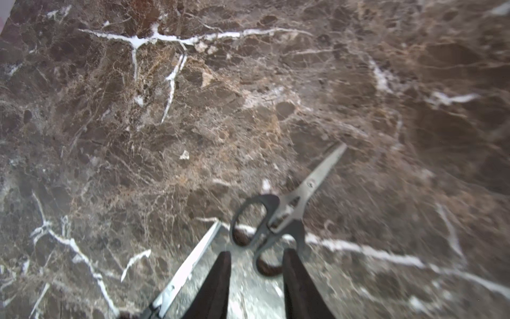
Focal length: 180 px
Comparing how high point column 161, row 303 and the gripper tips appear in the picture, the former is lower.
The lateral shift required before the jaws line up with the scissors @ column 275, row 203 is 18 millimeters to the right.
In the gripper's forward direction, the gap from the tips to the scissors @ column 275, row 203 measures 55 millimeters.
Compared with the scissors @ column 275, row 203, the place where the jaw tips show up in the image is lower.
